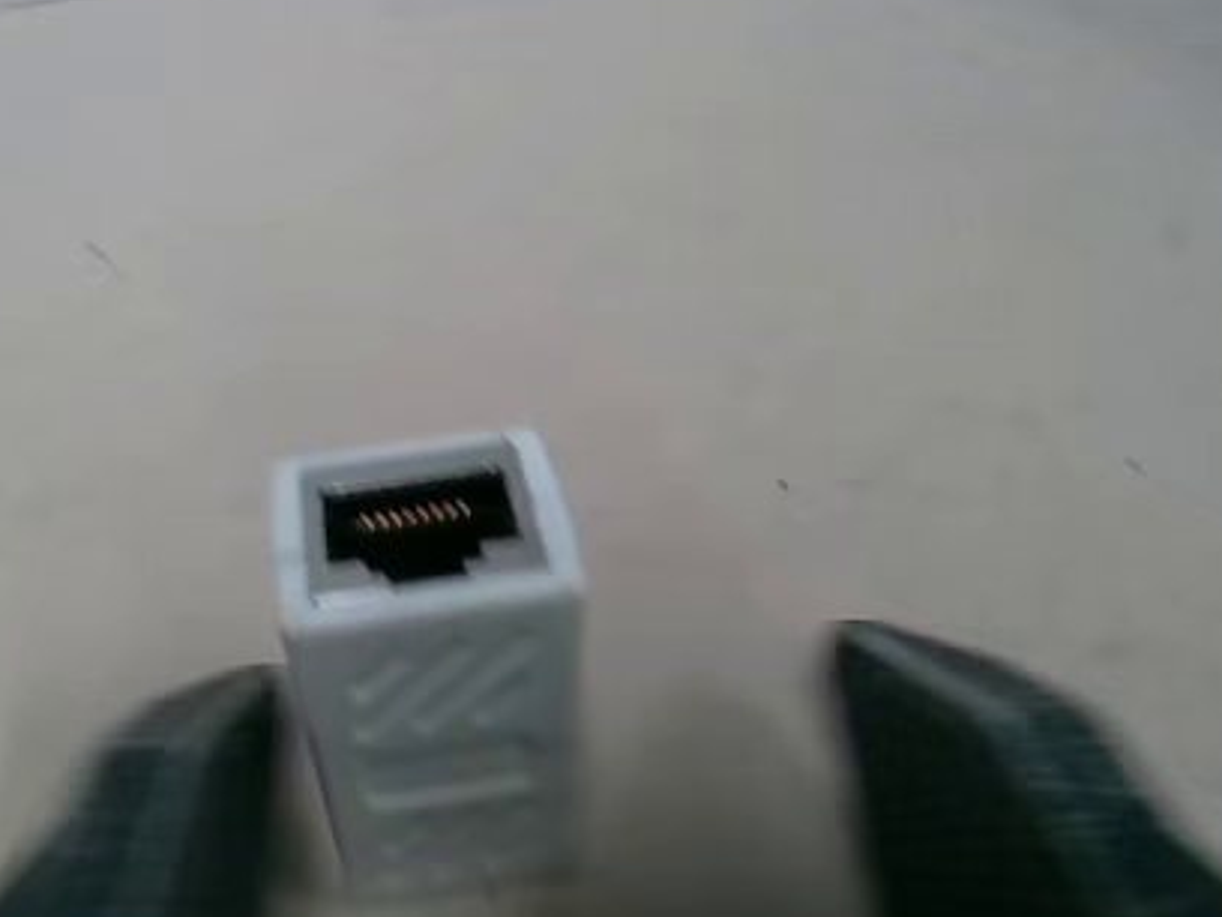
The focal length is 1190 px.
**Verify: width of the tiny white plastic coupler block near (426, 663) > 0.4 inches?**
yes

**how long the tiny white plastic coupler block near (426, 663) is?**
approx. 1.5 inches

**camera to the tiny white plastic coupler block near (426, 663) distance pls**
approx. 3.4 inches

